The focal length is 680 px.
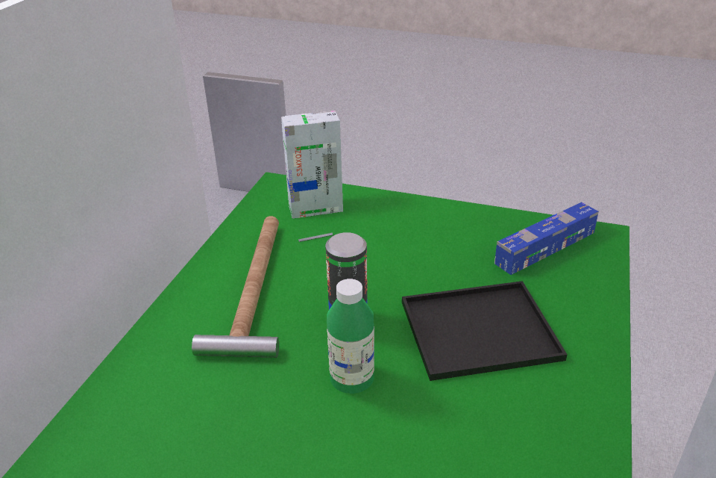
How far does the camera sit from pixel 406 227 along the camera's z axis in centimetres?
113.9

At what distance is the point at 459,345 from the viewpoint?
90.3cm

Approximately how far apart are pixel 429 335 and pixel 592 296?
10.09 inches

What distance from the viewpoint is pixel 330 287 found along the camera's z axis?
0.90 m

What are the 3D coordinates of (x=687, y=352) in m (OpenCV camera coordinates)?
(0.978, 0.336, 2.020)

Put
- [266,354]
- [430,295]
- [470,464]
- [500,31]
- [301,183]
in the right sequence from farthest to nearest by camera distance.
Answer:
[500,31], [301,183], [430,295], [266,354], [470,464]

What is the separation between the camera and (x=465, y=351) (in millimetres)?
894

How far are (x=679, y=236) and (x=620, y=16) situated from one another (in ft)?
6.55

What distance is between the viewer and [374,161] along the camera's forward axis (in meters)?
3.01

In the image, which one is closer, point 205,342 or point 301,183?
point 205,342

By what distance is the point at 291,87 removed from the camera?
371.7 centimetres

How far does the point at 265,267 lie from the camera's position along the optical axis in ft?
3.38

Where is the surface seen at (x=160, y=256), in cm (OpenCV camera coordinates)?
(-37.0, 3.3, 127.6)

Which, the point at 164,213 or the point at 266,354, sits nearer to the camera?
the point at 266,354

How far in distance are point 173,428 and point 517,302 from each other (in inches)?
19.51

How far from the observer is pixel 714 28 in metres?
3.86

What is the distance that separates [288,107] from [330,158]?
97.33 inches

